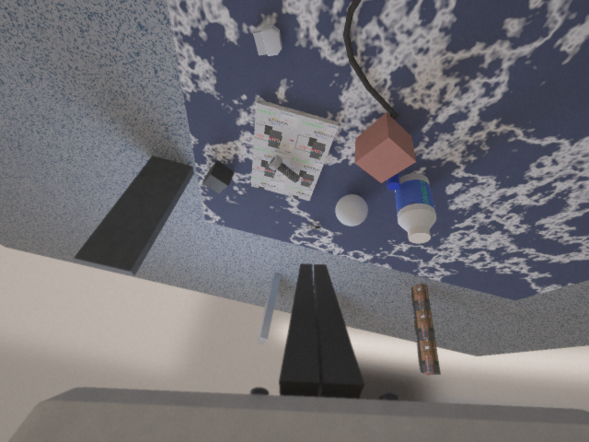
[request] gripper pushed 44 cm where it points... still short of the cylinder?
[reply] No
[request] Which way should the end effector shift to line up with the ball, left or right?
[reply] Right
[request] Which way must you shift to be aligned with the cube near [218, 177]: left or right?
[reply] Left
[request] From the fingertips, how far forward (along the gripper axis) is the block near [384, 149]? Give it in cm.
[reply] 22.4 cm
